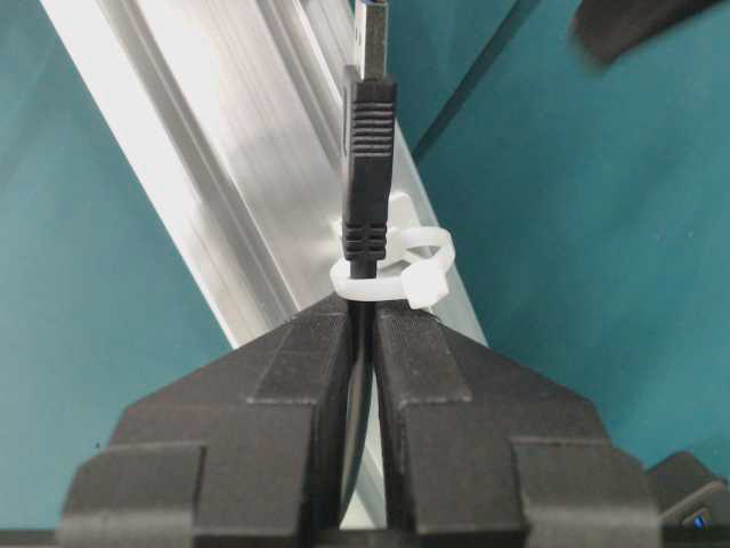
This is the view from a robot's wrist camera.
The camera sees pixel (x=172, y=518) at a depth of 3.1 inches.
The distance from the camera to pixel (x=191, y=349) is 8.4 inches.
Pixel (x=249, y=283) is at a depth of 7.0 inches.
